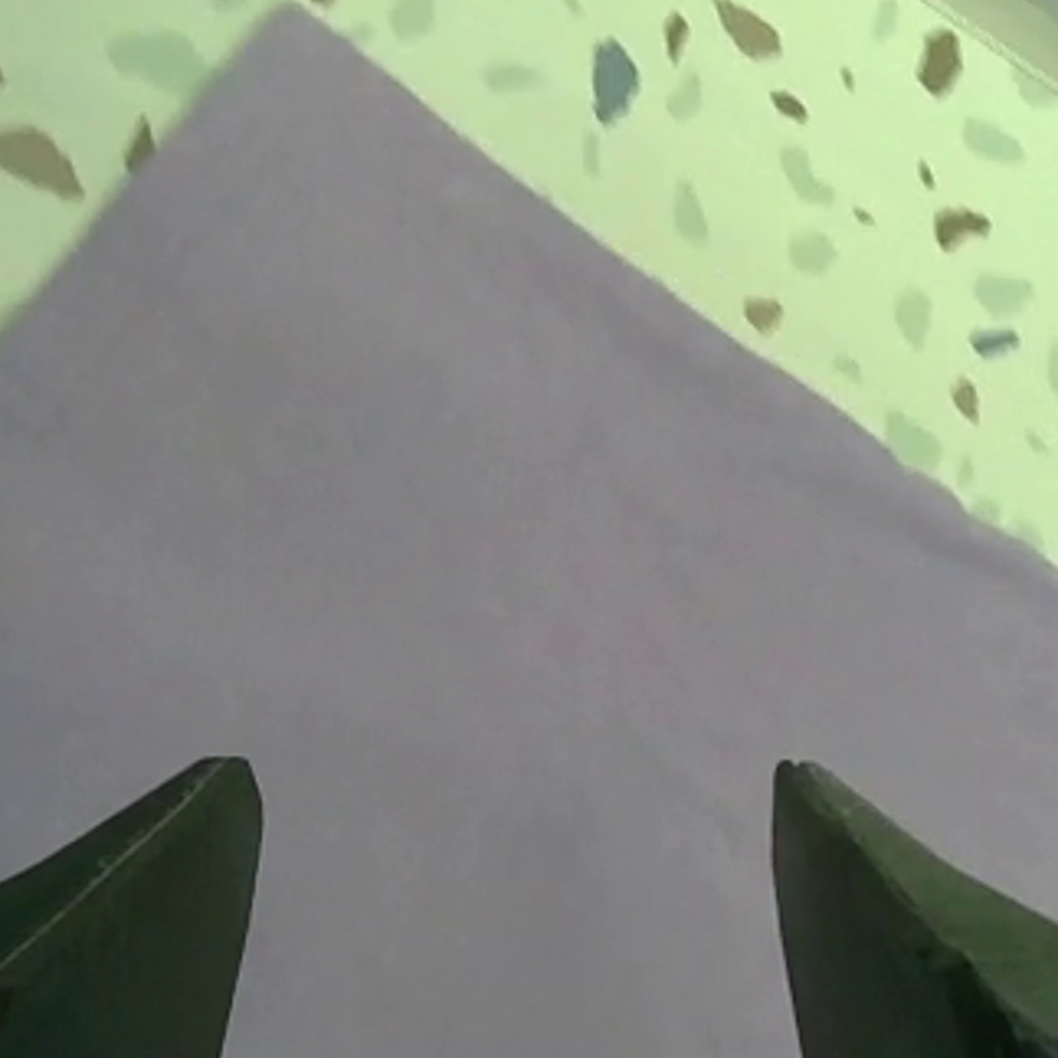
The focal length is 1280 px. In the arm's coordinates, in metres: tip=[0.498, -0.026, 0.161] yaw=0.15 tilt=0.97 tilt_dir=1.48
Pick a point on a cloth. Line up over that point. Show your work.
Cloth: pixel (492, 532)
Where the gripper would land: (312, 741)
Error right in the picture ≈ 0.042 m
Error up in the picture ≈ 0.048 m
Picture right, in the arm's axes = (cos(yaw), sin(yaw)) = (cos(0.15), sin(0.15)) = (0.989, 0.149)
Picture up, in the arm's axes = (-sin(yaw), cos(yaw)) = (-0.149, 0.989)
Move = error right * picture right + error up * picture up = 0.042 * (0.989, 0.149) + 0.048 * (-0.149, 0.989) = (0.034, 0.054) m
Target = tip + move = (0.498, -0.026) + (0.034, 0.054) = (0.532, 0.028) m
Distance to move = sqrt(0.034^2 + 0.054^2) = 0.064 m
Lined up before moving (within 0.02 m)? 0.064 >= 0.02, so no
